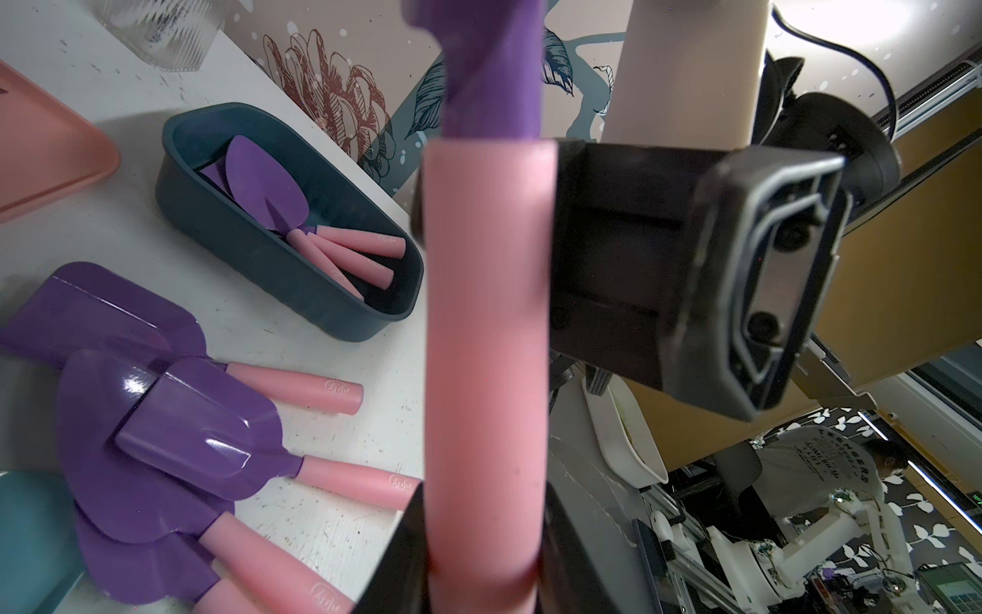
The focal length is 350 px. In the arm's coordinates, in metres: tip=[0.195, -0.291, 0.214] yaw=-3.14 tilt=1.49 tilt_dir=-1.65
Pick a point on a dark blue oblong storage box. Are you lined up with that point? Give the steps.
Dark blue oblong storage box: at (199, 210)
Going straight down, the gripper lands: below the picture
Gap right in the picture: about -0.161 m
Gap up in the picture: about 0.210 m
Picture right, in the arm's axes = (cos(yaw), sin(yaw)) = (cos(-3.14), sin(-3.14)) = (-1.000, -0.002)
Picture up, in the arm's axes = (-sin(yaw), cos(yaw)) = (0.002, -1.000)
Move = gap right * picture right + gap up * picture up = -0.161 * (-1.000, -0.002) + 0.210 * (0.002, -1.000) = (0.161, -0.210) m
New position = tip + move = (0.195, -0.291) + (0.161, -0.210) = (0.356, -0.501) m
Distance to move = sqrt(0.161^2 + (-0.210)^2) = 0.265 m
Lined up (within 0.02 m)? 0.265 >= 0.02, so no
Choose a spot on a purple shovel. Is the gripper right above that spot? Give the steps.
Purple shovel: at (134, 502)
Going straight down, the gripper lands: below the picture
Gap right in the picture: about -0.070 m
Gap up in the picture: about 0.041 m
Picture right, in the arm's axes = (cos(yaw), sin(yaw)) = (cos(-3.14), sin(-3.14)) = (-1.000, -0.002)
Picture up, in the arm's axes = (-sin(yaw), cos(yaw)) = (0.002, -1.000)
Move = gap right * picture right + gap up * picture up = -0.070 * (-1.000, -0.002) + 0.041 * (0.002, -1.000) = (0.070, -0.041) m
New position = tip + move = (0.195, -0.291) + (0.070, -0.041) = (0.265, -0.332) m
Distance to move = sqrt(0.070^2 + (-0.041)^2) = 0.081 m
Lined up (within 0.02 m)? 0.081 >= 0.02, so no
